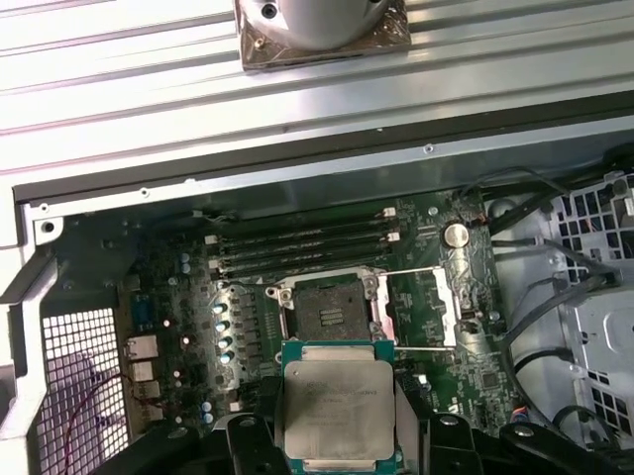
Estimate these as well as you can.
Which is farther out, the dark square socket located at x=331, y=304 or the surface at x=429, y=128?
the dark square socket located at x=331, y=304
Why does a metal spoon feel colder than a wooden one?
Metal conducts heat away from your hand faster than wood does.
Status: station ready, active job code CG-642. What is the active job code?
It's CG-642
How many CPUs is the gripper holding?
Just one
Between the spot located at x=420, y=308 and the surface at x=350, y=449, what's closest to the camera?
the surface at x=350, y=449
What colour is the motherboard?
Green
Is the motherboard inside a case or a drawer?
Case
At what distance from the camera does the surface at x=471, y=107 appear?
35.6 cm
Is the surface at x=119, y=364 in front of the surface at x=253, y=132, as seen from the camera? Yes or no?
yes
